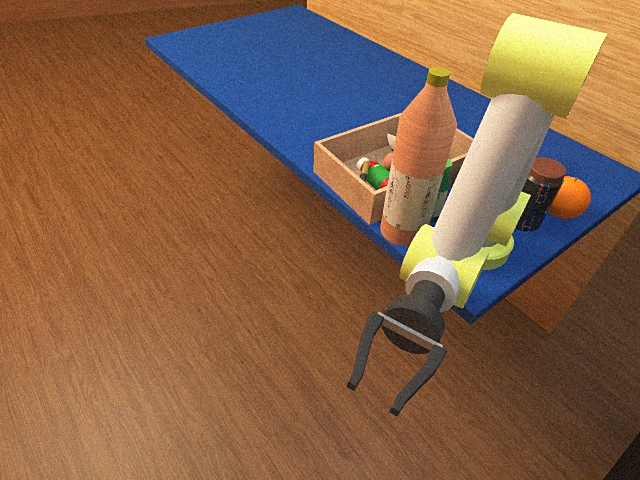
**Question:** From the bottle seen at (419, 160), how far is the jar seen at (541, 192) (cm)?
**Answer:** 25.9 centimeters.

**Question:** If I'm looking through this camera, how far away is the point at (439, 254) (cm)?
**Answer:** 62.4 centimeters.

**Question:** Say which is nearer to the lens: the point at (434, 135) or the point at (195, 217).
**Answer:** The point at (434, 135).

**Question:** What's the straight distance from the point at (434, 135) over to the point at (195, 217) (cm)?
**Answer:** 135.2 centimeters.

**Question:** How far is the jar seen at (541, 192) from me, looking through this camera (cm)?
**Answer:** 77.8 centimeters.

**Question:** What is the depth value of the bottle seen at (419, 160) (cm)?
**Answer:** 68.0 centimeters.

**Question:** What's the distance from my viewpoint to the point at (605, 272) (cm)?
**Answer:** 166.9 centimeters.

